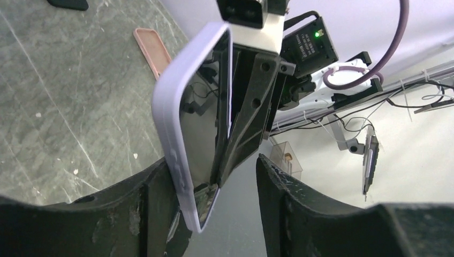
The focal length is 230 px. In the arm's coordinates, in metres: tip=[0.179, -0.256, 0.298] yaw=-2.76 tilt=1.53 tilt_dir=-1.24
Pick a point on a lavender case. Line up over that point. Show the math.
Lavender case: pixel (182, 69)
Going straight down, the gripper lands at: (47, 222)
Offset right in the image ~ -0.061 m (measured in the arm's xy plane; from this camera angle, the point appears right of the landing spot)
Offset up in the image ~ 0.004 m
Image right, in the arm's axes = (cos(yaw), sin(yaw)) = (cos(-2.76), sin(-2.76)) = (-0.928, -0.372)
Image up, in the arm's axes = (-sin(yaw), cos(yaw)) = (0.372, -0.928)
Move = offset right * image right + offset up * image up = -0.061 * (-0.928, -0.372) + 0.004 * (0.372, -0.928) = (0.058, 0.019) m
New position = tip + move = (0.179, -0.256) + (0.058, 0.019) = (0.237, -0.237) m
Distance to move = sqrt(0.058**2 + 0.019**2) = 0.061 m
Lined up already (within 0.02 m)? 0.061 >= 0.02, so no
